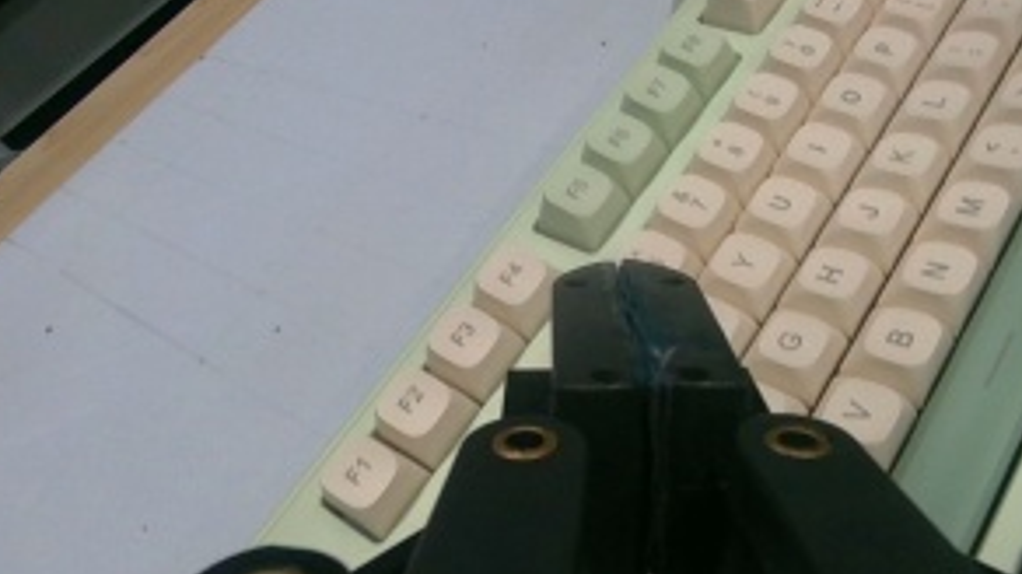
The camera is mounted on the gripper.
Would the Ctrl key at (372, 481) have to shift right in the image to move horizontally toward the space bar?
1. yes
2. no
1.
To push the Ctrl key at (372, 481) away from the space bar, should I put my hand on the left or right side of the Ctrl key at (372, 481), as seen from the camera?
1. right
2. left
1.
